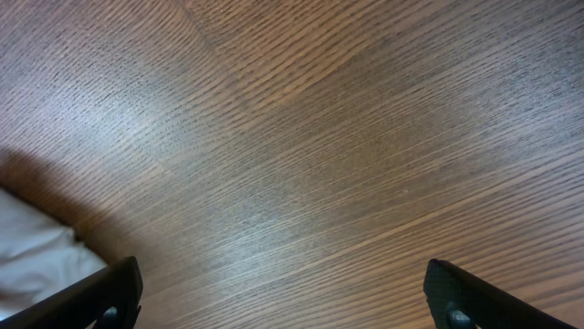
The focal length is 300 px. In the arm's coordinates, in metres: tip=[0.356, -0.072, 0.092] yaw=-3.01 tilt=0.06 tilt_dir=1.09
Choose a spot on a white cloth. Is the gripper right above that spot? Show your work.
White cloth: at (46, 260)
Where the gripper would land: (295, 144)
Offset right in the image ≈ -0.205 m
Offset up in the image ≈ -0.109 m
Image right, in the arm's axes = (cos(yaw), sin(yaw)) = (cos(-3.01), sin(-3.01)) = (-0.991, -0.131)
Image up, in the arm's axes = (-sin(yaw), cos(yaw)) = (0.131, -0.991)
Move = offset right * image right + offset up * image up = -0.205 * (-0.991, -0.131) + (-0.109) * (0.131, -0.991) = (0.189, 0.135) m
Target = tip + move = (0.356, -0.072) + (0.189, 0.135) = (0.545, 0.063) m
Length of the move = sqrt(0.189^2 + 0.135^2) = 0.232 m
Lined up (within 0.02 m)? 0.232 >= 0.02, so no
